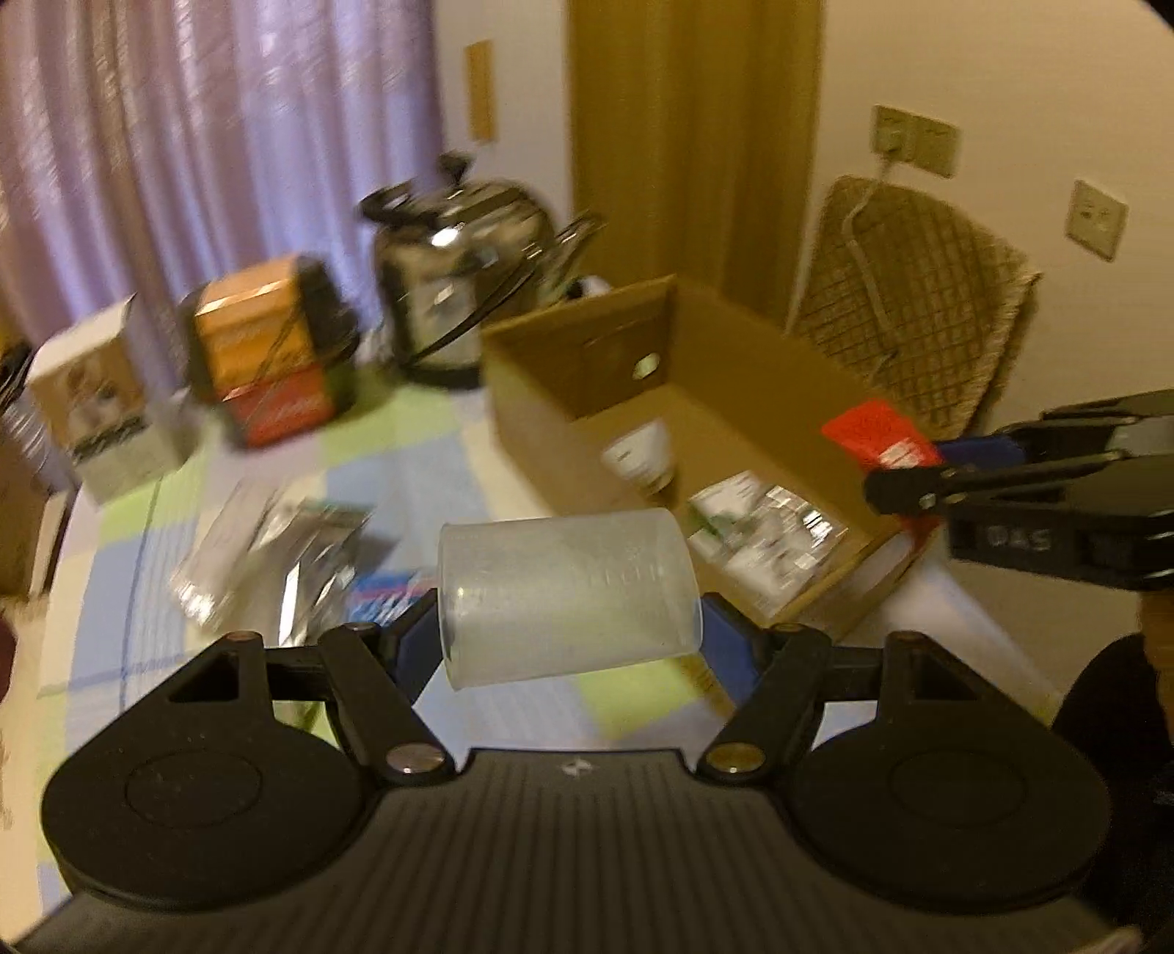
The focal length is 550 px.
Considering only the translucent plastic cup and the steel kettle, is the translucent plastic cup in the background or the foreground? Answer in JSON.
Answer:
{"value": "the foreground"}
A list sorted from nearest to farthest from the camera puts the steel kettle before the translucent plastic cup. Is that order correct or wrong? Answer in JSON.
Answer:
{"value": "wrong"}
